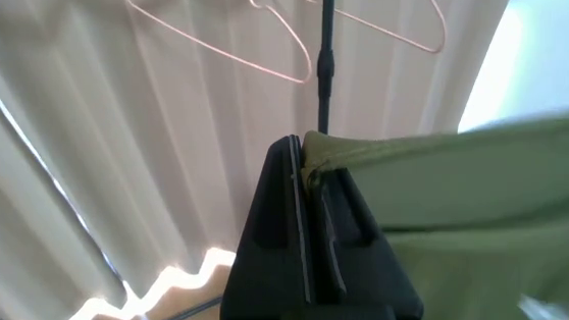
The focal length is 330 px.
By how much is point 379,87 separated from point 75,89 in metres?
0.822

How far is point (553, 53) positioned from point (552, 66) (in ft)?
0.132

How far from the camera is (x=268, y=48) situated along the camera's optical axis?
79.4 centimetres

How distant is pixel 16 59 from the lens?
57.4cm

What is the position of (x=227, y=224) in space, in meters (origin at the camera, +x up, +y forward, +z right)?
(-0.214, 1.095, -0.191)

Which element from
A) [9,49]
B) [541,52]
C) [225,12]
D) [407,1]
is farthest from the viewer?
[541,52]

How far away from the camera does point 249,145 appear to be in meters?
0.952

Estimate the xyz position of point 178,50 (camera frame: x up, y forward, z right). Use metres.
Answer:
(0.233, 0.693, -0.225)

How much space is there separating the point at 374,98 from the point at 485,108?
52.7cm

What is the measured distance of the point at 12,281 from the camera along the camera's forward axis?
2.762 feet

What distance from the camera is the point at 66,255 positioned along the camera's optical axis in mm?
894

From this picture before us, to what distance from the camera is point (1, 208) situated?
755 mm

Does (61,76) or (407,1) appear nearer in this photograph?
(61,76)

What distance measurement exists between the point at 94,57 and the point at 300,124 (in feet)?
1.786

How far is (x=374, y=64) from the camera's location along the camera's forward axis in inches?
38.60

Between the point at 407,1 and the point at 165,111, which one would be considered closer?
the point at 165,111

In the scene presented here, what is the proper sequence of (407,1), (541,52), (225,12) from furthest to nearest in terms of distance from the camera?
(541,52) → (407,1) → (225,12)

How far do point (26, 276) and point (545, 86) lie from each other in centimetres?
165.0

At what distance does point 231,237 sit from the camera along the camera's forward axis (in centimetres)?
115.5

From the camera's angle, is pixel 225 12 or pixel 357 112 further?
pixel 357 112

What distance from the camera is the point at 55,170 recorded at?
72.1 centimetres

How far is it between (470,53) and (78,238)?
1351 mm

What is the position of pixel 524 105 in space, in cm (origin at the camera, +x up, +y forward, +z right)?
(18.8, 115.7, 82.4)
